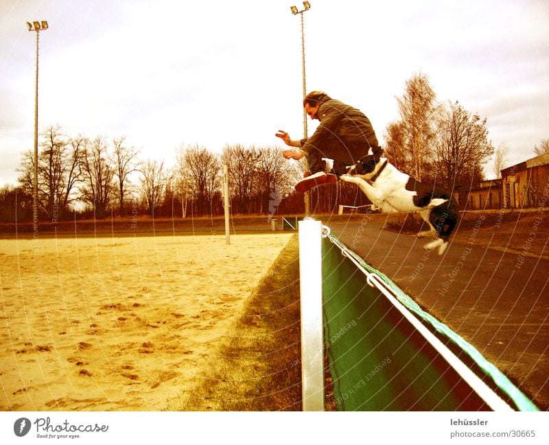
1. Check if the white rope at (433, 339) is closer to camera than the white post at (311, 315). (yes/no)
yes
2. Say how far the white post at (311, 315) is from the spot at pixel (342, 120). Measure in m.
1.158
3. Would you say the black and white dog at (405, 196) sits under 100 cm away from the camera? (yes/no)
no
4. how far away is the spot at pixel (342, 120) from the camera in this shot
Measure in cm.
263.9
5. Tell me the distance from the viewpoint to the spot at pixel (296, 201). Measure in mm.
3177
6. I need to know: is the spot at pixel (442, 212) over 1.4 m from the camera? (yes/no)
yes
